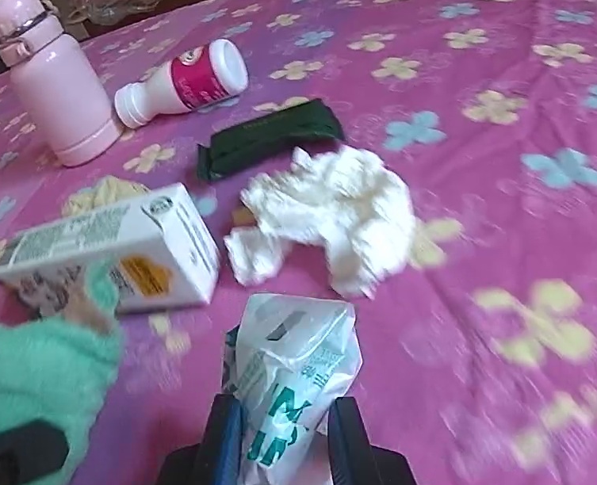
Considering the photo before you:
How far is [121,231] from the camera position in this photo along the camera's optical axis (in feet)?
0.682

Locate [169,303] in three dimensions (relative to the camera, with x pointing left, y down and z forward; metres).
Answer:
(0.062, 0.029, 0.228)

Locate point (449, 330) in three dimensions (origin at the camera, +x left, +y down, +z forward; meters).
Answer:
(-0.060, 0.034, 0.184)

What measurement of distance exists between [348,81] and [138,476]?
11.90 inches

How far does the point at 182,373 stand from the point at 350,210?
10.6cm

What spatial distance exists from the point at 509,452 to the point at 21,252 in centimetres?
24.3

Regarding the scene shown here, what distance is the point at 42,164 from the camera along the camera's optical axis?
43.8 cm

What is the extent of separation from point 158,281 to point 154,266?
0.033ft

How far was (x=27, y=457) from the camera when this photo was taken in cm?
12.5

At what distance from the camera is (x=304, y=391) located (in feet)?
0.357

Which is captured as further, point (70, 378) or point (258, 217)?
point (258, 217)

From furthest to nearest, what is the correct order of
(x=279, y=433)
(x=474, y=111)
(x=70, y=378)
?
(x=474, y=111), (x=70, y=378), (x=279, y=433)

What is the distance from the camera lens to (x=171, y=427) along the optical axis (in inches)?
7.40

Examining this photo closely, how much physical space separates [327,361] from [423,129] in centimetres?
20.8

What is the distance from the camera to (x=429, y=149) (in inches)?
10.57

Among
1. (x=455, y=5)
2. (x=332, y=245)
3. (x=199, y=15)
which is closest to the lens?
(x=332, y=245)

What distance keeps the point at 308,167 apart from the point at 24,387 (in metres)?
0.157

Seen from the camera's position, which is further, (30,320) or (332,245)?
(30,320)

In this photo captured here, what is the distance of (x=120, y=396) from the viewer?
20.7cm

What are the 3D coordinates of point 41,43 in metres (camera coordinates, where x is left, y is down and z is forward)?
(0.202, -0.163, 0.328)

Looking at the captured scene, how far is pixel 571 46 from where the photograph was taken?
31.7cm

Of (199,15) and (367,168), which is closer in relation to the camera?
(367,168)

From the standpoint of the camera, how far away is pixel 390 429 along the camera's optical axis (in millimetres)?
162
